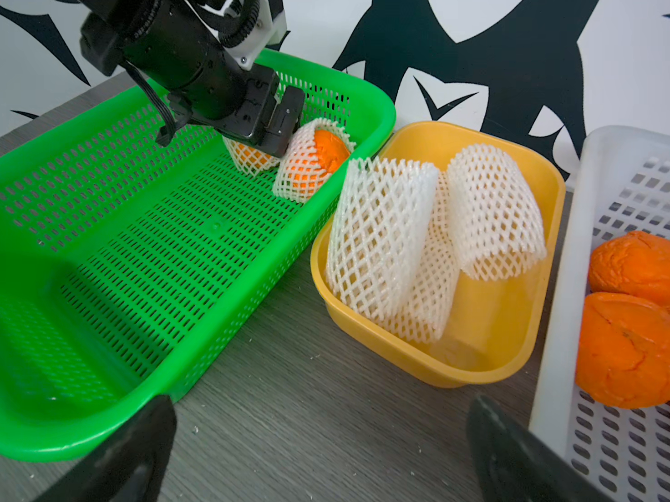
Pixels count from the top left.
Input: Distance, please: fingertips to the green basket at 46,337. Give it in centimetres. Answer in JSON.
Output: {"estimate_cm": 25.9}
Input: How far must I translate sideways so my jaws align with the white basket at 567,250? Give it in centimetres. Answer in JSON. Positive means right.
Output: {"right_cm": 14.5}
Input: Is the target, the yellow tub at 424,364, left or right of where the fingers are? Answer in JSON.
Output: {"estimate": "right"}
